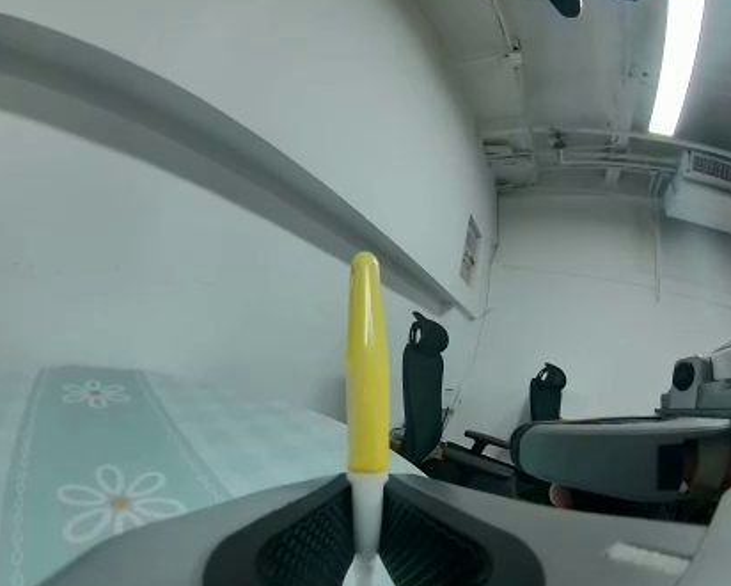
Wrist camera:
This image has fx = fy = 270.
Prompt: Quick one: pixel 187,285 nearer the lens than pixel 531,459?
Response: No.

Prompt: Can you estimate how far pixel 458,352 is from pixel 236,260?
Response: About 232.5 centimeters.

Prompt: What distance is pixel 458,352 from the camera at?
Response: About 260.5 centimeters.

